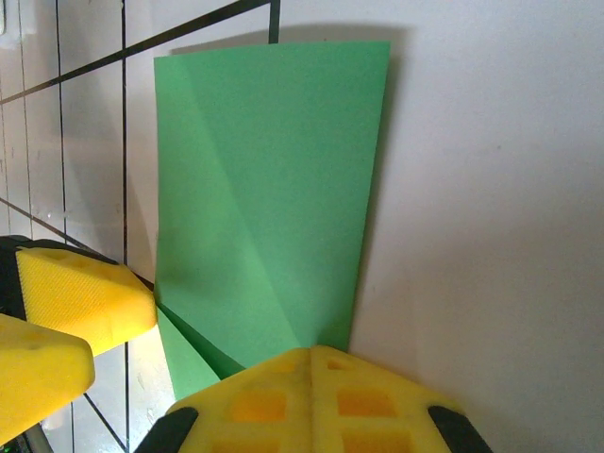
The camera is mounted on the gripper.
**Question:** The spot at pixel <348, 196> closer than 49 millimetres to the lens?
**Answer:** no

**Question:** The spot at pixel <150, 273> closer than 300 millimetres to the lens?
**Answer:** yes

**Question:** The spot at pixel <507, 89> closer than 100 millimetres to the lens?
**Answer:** yes

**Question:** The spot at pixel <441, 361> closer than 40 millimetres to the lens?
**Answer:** no

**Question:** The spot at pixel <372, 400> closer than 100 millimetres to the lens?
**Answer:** yes

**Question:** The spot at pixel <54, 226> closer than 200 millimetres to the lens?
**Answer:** no

